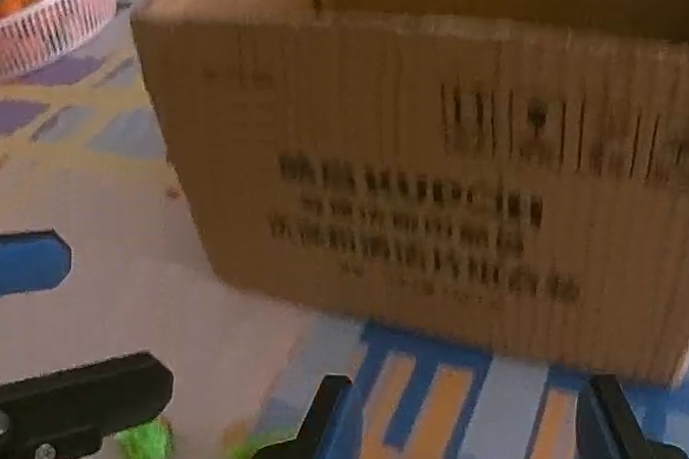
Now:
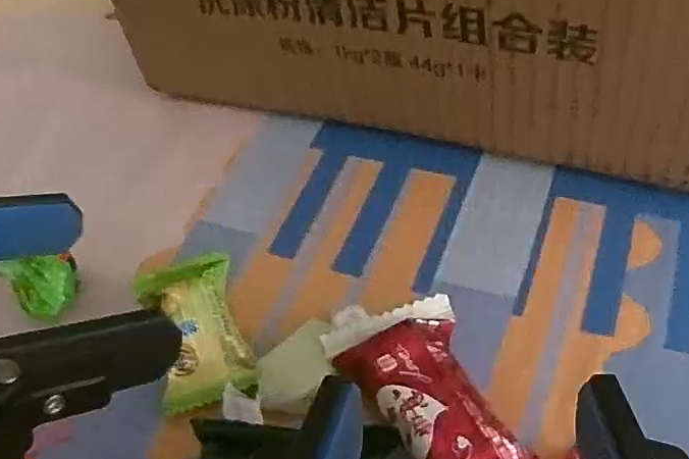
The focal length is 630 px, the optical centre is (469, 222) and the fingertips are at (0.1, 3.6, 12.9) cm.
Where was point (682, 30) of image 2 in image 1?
[642, 284]
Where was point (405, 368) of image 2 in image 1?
out of view
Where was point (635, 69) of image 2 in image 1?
[609, 306]
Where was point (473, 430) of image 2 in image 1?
out of view
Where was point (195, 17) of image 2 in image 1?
[267, 236]
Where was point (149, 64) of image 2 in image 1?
[217, 258]
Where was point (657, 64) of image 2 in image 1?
[625, 305]
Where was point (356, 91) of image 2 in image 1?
[395, 303]
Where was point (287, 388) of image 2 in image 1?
out of view
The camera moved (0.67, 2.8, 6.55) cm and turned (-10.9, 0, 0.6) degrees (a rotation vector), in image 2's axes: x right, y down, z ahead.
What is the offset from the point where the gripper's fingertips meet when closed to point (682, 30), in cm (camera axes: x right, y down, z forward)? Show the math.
Match in image 1: (642, 284)
Lens distortion: too large to triangulate
Estimated depth: about 14.5 cm
Right of the camera: about 5.3 cm
Down from the camera: about -4.8 cm
From the fingertips = (right, down, depth) - fingertips = (5.3, -4.8, 14.5) - (0.1, 3.6, 12.9) = (5.2, -8.4, 1.6) cm
Between the fingers? no
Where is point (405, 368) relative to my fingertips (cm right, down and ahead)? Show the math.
Match in image 1: out of view, so can't triangulate
Estimated depth: about 14.4 cm
Right of the camera = (x - centre x) * depth / focal length = (405 - 469) * 14.4 / 630 = -1.5 cm
Down from the camera = (y - centre y) * depth / focal length = (368 - 222) * 14.4 / 630 = 3.3 cm
From the fingertips = (right, down, depth) - fingertips = (-1.5, 3.3, 14.4) - (0.1, 3.6, 12.9) = (-1.6, -0.3, 1.5) cm
Between the fingers? maybe
